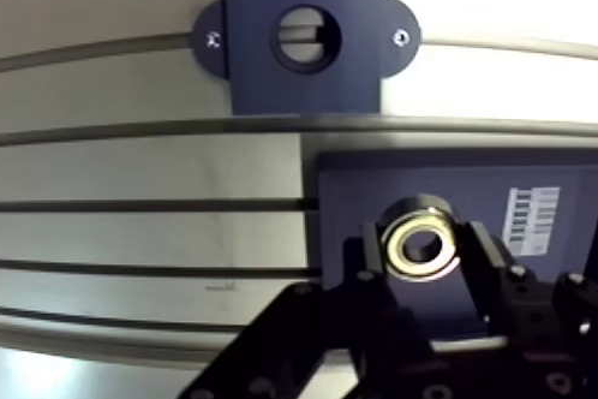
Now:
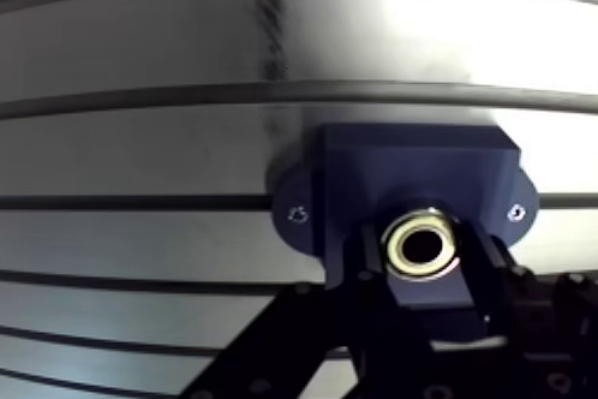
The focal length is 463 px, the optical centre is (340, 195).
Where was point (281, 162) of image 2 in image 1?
[205, 4]
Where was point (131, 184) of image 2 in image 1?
[91, 33]
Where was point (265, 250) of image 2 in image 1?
[193, 86]
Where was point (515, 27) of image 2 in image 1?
out of view
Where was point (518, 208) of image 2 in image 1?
[404, 35]
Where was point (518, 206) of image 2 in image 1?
[404, 32]
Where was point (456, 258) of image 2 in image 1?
moved
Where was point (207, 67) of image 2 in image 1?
out of view
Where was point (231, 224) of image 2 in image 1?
[165, 62]
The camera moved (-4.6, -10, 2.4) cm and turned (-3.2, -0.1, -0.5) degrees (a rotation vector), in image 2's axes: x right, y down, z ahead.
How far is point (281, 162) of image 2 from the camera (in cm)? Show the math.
In image 1: (205, 4)
Lens distortion: too large to triangulate
Depth ~ 19.2 cm
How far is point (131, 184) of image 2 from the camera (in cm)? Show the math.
In image 1: (91, 33)
Lens distortion: too large to triangulate
Depth ~ 19.3 cm
